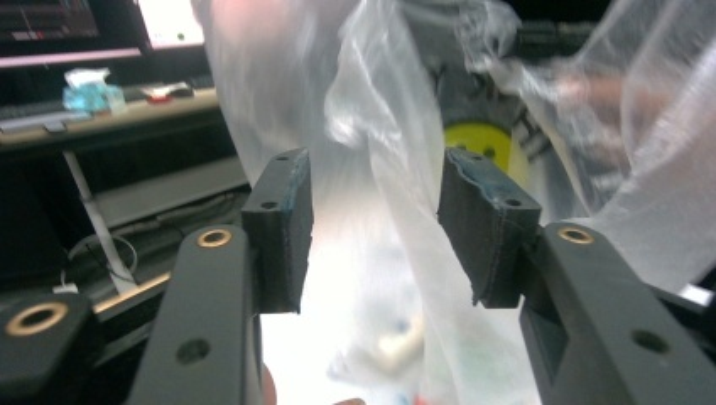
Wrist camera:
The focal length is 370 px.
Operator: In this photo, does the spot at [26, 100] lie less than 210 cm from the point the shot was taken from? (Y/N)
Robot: Y.
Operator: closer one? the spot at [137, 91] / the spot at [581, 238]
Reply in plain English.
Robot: It's the spot at [581, 238].
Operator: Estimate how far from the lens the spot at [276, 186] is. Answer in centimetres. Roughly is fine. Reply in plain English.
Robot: Roughly 9 cm.
